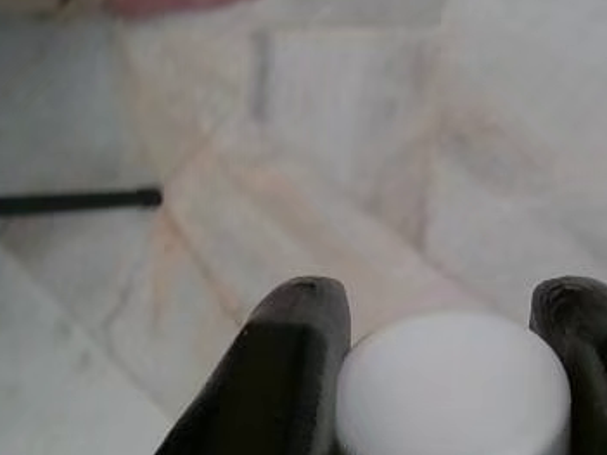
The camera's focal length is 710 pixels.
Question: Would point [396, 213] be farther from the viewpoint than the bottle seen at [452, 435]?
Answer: Yes

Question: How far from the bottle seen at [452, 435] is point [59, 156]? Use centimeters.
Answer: 88.3 cm

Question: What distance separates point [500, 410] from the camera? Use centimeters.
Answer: 7.3 cm

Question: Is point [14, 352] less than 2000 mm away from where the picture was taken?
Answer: Yes

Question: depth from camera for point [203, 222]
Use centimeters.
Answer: 78.5 cm

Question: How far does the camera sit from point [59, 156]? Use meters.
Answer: 0.891 m

